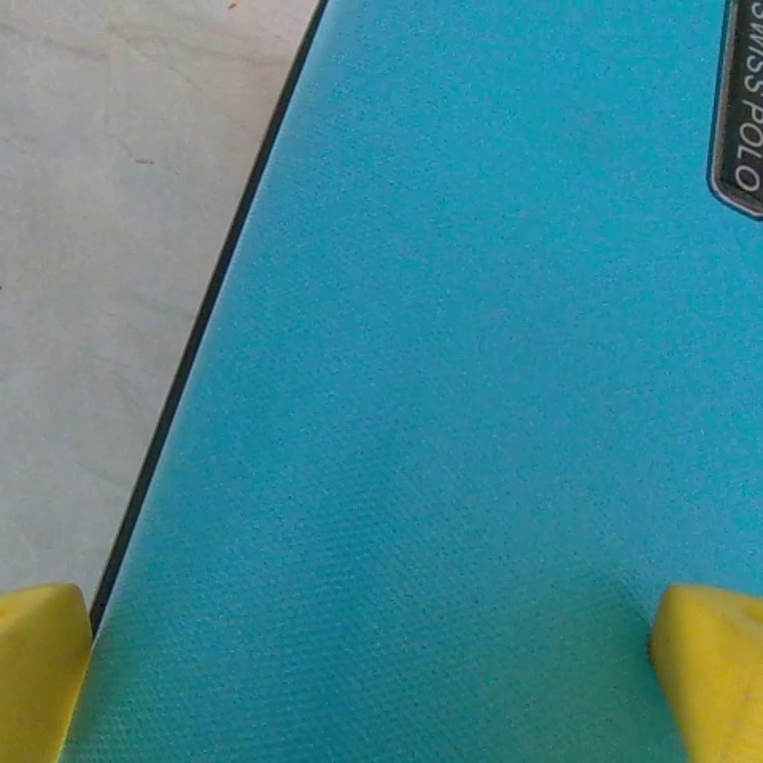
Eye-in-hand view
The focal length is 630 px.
Q1. For alignment with the blue shell at pixel (504, 399), how should the TCP move across and up or down in its own frame?
A) right by 2.3 cm, down by 2.2 cm B) left by 2.3 cm, up by 2.2 cm C) right by 2.3 cm, up by 2.2 cm D) left by 2.3 cm, down by 2.2 cm
A1. C) right by 2.3 cm, up by 2.2 cm

Q2. How far in front of the tool tip does the blue shell at pixel (504, 399) sit along the tool axis, ignoring sideways offset?
A) 2.8 cm B) 4.2 cm
A2. A) 2.8 cm

